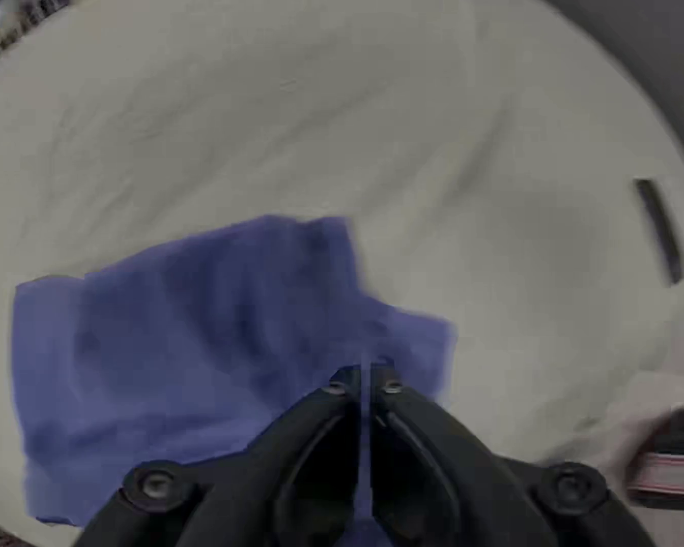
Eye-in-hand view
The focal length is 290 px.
From where the camera stands, is the spot at pixel <558, 215> or the spot at pixel <448, 32> closer? Reply in plain English.

The spot at pixel <558, 215> sits closer.

Distance, the spot at pixel <298, 34> to the spot at pixel <493, 36>? Reply in plain English.

Somewhere around 31.4 centimeters.

How far into the scene is the spot at pixel <271, 201>, counting from the camera? Reply in plain English.

About 20.1 centimeters.

What's the z-distance of the spot at pixel <298, 34> from the camera? Reply in plain English.

Somewhere near 27.0 centimeters.

